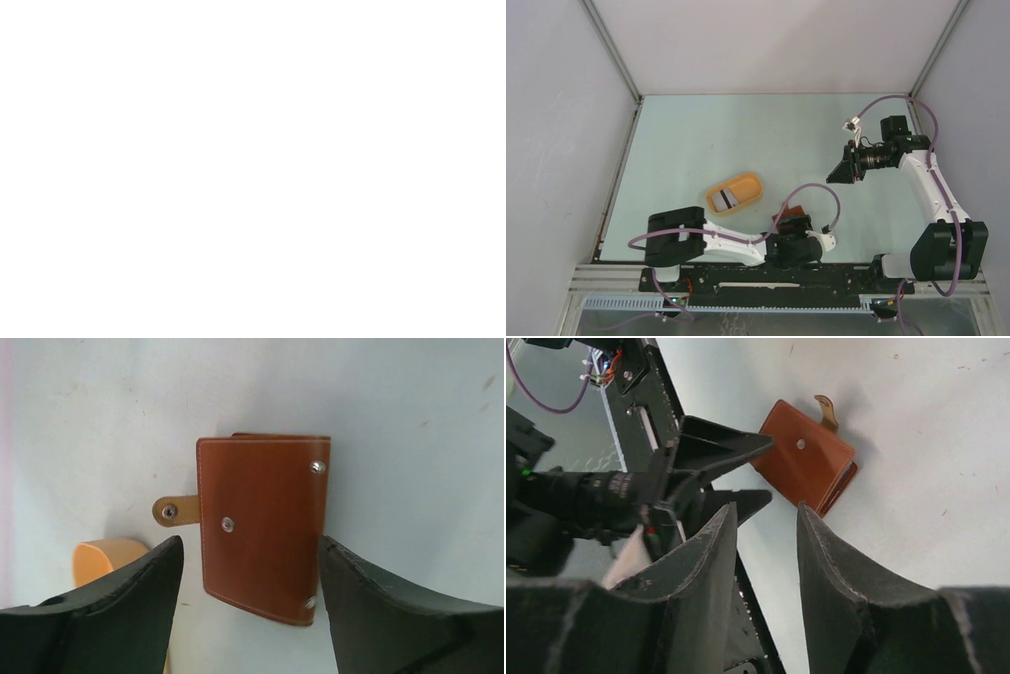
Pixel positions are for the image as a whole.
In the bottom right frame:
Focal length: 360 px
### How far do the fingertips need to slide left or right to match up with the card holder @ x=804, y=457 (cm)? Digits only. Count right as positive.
+3.4

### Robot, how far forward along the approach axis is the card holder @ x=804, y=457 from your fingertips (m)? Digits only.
0.146

